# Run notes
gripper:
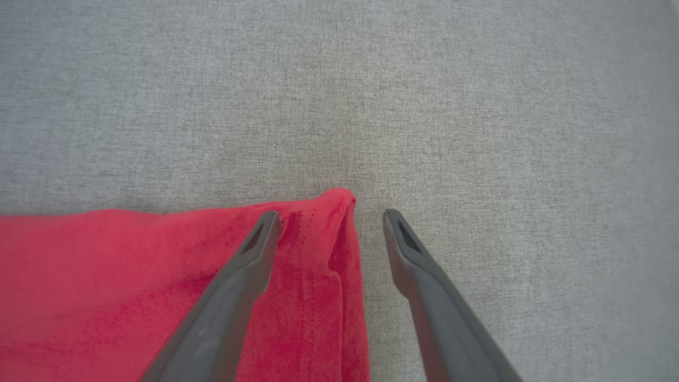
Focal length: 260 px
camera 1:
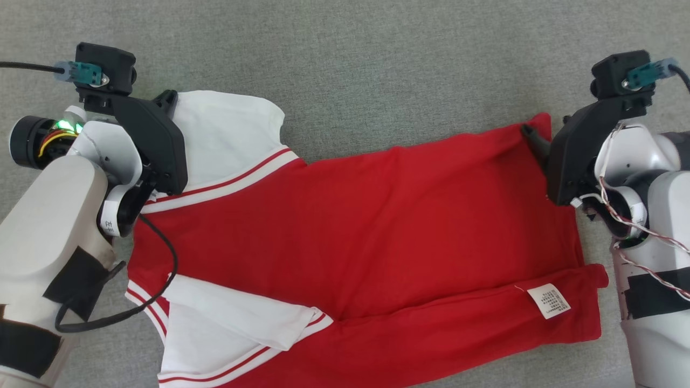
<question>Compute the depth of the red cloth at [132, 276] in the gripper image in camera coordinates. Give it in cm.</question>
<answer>10.2 centimeters</answer>
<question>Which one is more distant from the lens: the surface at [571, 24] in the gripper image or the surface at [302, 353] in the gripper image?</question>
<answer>the surface at [571, 24] in the gripper image</answer>
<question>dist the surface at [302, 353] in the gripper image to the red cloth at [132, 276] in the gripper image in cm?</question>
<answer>7.6 centimeters</answer>
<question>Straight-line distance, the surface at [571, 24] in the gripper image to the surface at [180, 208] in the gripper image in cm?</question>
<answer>24.3 centimeters</answer>
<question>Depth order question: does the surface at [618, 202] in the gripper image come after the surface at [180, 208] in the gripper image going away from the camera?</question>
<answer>yep</answer>
